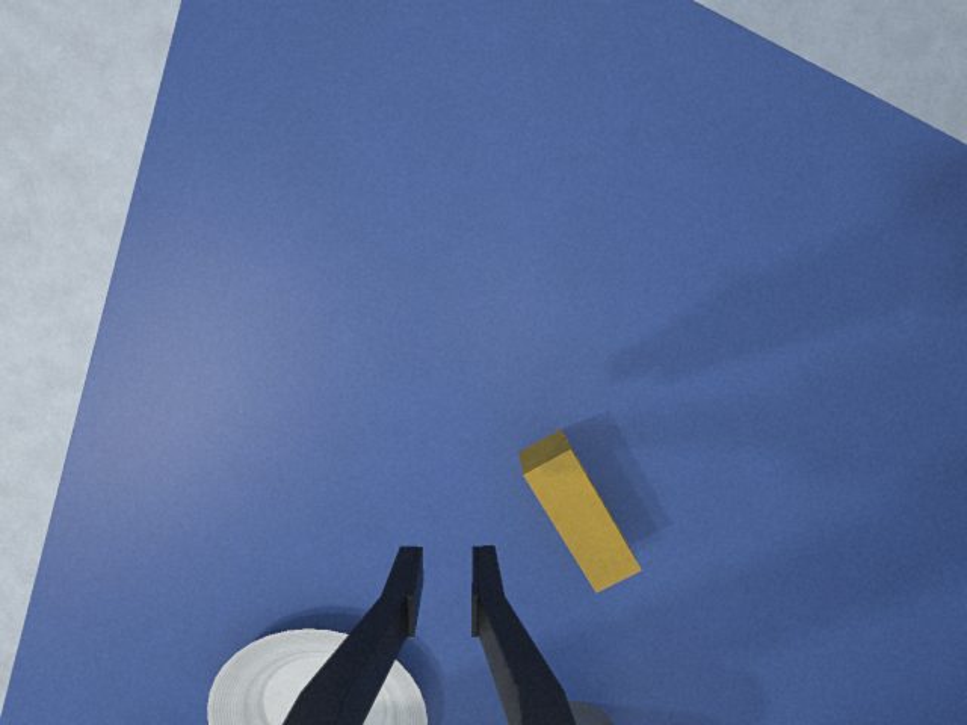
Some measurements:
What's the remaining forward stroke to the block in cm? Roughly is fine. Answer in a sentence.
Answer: Counting only the direction the gripper points, the block is ahead of the jaw tips by 8 centimetres.
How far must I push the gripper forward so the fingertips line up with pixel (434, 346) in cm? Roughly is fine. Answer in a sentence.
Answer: In the gripper's forward direction, the gap from the tips to pixel (434, 346) measures 12 centimetres.
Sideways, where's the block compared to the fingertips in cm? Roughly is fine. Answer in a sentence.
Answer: For the fingers to line up with the block, the hand should shift 7 centimetres to the right.
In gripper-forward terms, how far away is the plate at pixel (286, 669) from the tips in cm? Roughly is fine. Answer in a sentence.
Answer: The fingertips would come level with the plate after a forward move of 12 centimetres.
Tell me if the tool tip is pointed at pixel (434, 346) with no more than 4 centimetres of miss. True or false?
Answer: false
